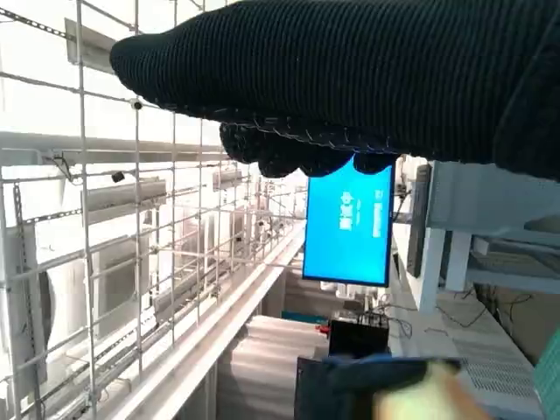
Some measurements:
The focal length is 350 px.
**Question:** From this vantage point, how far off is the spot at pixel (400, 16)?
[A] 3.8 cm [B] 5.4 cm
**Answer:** [B]

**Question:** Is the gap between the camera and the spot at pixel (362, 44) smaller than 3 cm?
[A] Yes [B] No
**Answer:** [B]

